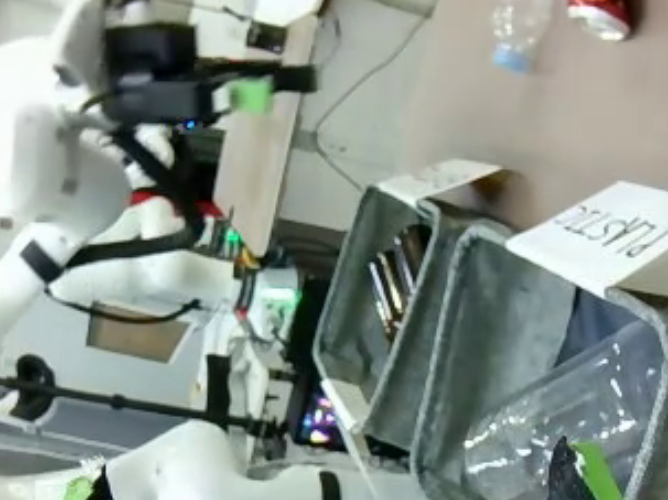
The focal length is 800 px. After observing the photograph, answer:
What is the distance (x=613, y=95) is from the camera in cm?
61.0

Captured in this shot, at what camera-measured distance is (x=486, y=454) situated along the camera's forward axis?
598 millimetres

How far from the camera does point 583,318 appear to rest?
55.6 cm

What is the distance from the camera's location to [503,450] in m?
0.59

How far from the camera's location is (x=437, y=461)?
61.8cm

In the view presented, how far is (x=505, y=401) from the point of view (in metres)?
0.60

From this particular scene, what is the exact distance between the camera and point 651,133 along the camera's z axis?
539mm

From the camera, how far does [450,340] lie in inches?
24.19
